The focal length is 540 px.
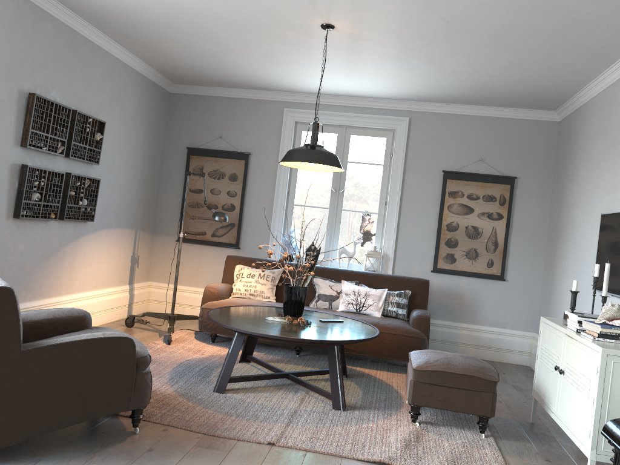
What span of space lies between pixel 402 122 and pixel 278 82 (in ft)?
4.78

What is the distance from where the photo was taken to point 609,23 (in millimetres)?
3495

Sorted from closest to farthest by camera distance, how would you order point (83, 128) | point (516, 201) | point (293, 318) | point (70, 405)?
point (70, 405), point (293, 318), point (83, 128), point (516, 201)

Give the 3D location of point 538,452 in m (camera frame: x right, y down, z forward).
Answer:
(1.39, 1.36, 3.26)

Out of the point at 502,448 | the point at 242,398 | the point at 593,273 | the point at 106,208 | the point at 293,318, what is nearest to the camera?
the point at 502,448

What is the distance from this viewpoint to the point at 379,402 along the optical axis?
384 cm

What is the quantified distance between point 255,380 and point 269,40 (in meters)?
2.76

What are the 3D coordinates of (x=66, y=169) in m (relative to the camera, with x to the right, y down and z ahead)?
(-2.11, -0.52, 4.66)

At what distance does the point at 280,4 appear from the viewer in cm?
377

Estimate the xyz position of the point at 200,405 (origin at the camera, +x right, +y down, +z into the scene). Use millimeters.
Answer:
(-686, 1111, 3371)

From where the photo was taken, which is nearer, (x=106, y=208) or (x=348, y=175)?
(x=106, y=208)

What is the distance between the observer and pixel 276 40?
4519mm

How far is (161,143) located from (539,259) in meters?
4.50

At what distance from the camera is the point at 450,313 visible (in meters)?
5.93

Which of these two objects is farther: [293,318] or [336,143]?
[336,143]

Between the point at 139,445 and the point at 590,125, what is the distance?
447 cm

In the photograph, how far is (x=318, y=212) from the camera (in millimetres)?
6226

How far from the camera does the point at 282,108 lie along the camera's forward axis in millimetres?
6270

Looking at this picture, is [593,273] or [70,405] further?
[593,273]

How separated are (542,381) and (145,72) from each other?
4.81 meters

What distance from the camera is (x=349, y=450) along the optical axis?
116 inches

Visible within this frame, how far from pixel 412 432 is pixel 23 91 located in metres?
3.66

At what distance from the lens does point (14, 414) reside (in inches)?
95.3
